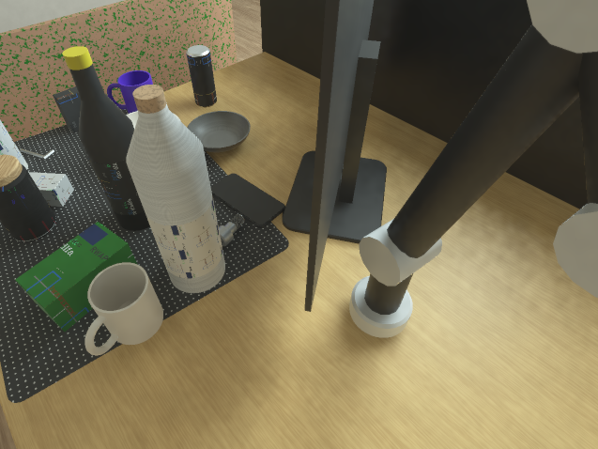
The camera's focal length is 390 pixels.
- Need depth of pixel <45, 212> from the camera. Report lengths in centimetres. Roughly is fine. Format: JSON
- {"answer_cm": 63}
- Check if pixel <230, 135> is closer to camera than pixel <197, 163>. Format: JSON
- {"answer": false}
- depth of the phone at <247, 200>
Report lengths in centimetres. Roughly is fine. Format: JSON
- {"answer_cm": 70}
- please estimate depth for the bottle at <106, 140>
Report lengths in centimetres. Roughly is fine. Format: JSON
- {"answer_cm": 52}
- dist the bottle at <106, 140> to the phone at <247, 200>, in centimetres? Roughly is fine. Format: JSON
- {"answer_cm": 26}
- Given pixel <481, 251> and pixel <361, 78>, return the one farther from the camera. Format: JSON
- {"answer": "pixel <481, 251>"}
